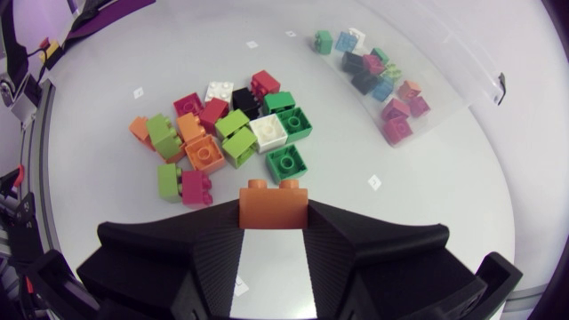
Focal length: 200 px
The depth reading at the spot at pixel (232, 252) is 76 millimetres.
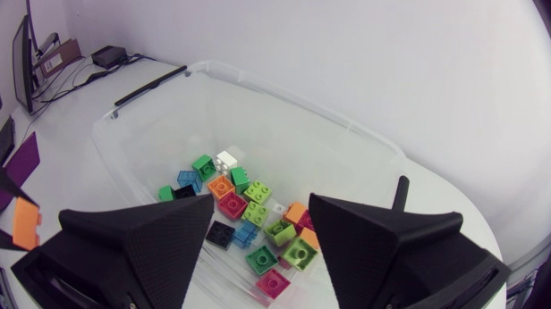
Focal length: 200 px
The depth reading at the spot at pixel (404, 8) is 246 millimetres.
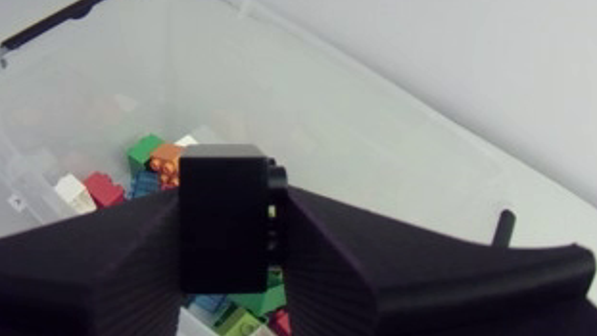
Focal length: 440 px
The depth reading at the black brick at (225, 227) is 96 millimetres.
